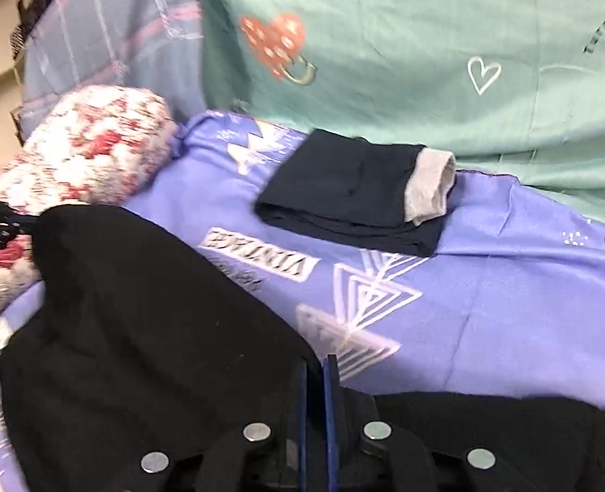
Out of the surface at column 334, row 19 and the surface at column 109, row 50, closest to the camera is the surface at column 334, row 19.
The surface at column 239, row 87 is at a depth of 63.2 centimetres.
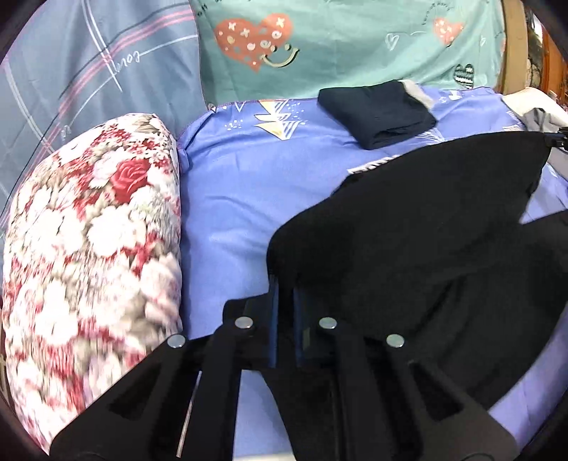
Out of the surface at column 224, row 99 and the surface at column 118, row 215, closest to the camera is the surface at column 118, row 215.
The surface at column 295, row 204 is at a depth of 31.0 centimetres.
